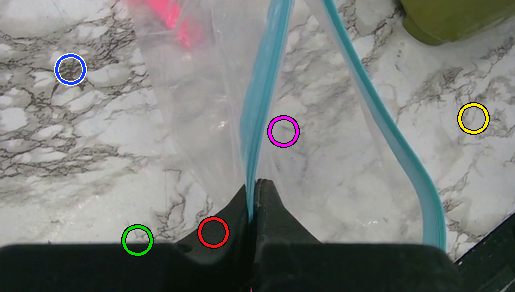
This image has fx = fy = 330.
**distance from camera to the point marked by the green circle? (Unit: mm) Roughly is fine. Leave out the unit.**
310

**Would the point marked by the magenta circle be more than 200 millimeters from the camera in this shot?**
yes

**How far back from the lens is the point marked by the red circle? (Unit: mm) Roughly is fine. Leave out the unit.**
86

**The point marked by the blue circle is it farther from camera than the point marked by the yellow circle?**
no

